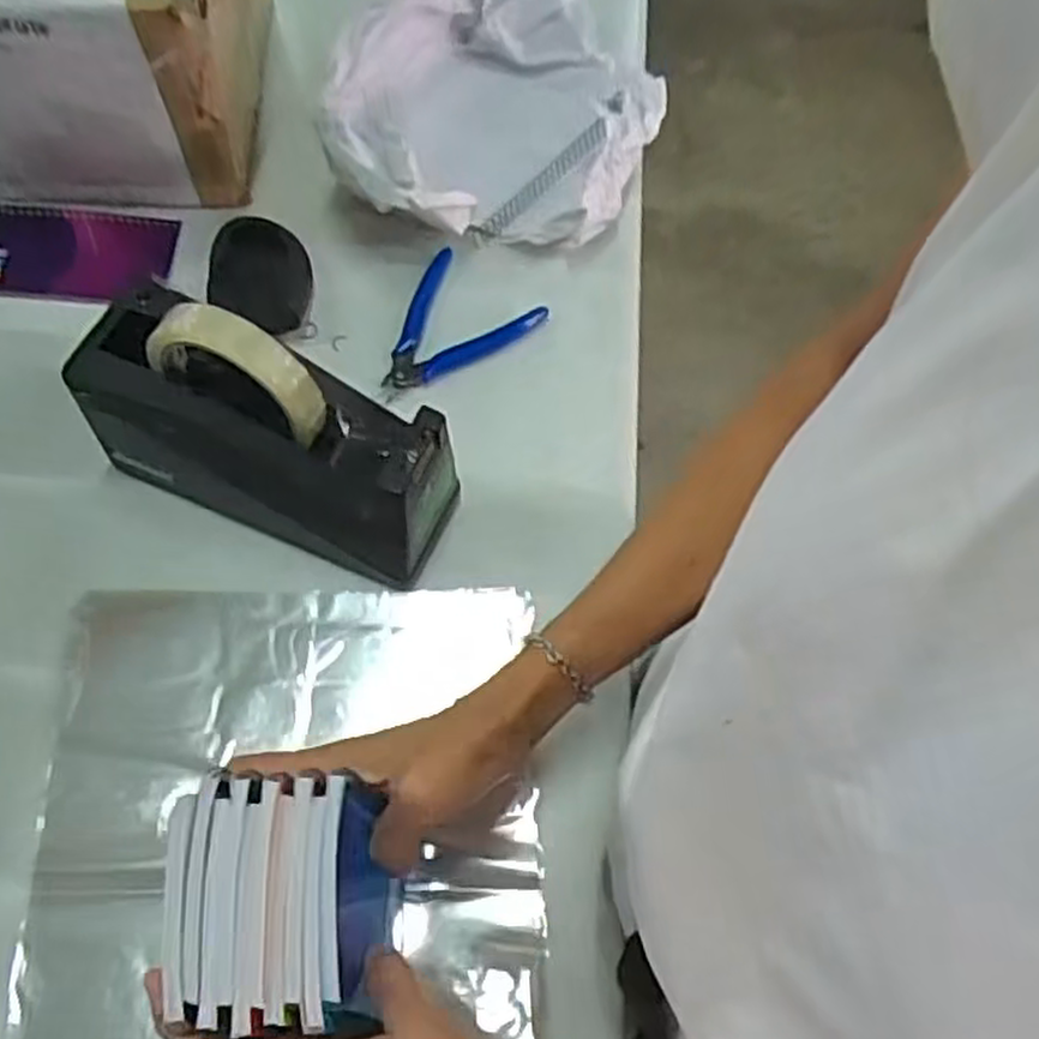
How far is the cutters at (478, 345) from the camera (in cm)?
60.0
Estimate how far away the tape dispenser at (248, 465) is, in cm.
49.9
